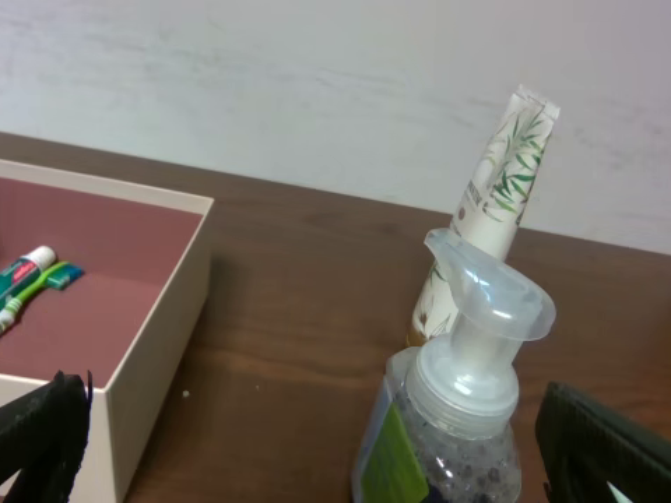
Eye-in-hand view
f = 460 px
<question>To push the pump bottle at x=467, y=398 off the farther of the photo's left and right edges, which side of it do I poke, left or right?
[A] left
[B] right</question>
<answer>[B] right</answer>
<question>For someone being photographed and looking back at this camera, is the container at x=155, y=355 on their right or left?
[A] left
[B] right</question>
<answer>[B] right</answer>
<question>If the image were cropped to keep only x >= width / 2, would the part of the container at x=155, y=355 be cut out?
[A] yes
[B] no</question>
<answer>[A] yes</answer>
